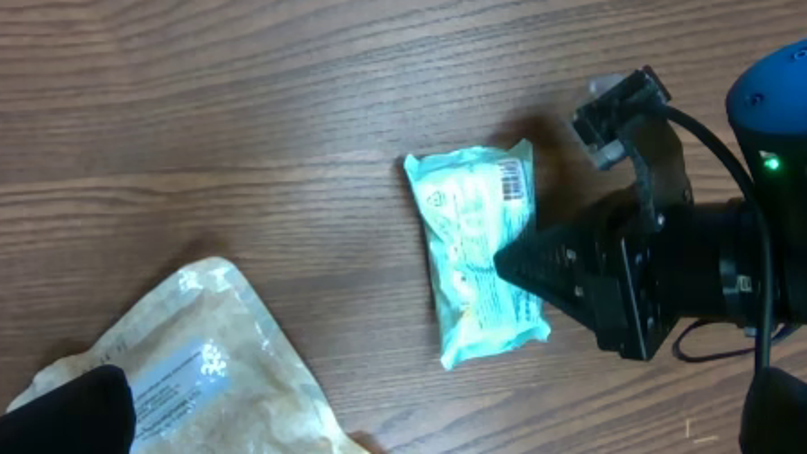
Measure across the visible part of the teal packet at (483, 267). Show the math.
True size ≈ 12.7 cm
Endpoints: (467, 150), (496, 352)
Size in pixels = √((496 − 467)² + (352 − 150)²) = 204 px
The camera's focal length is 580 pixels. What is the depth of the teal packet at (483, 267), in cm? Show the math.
Distance from the camera = focal length × true size ÷ size in pixels = 580 × 12.7 ÷ 204 = 36.1 cm
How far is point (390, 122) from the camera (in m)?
0.363
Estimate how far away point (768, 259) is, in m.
0.230
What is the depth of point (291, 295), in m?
0.354
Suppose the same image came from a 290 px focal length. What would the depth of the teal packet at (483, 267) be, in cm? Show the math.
Distance from the camera = focal length × true size ÷ size in pixels = 290 × 12.7 ÷ 204 = 18.1 cm
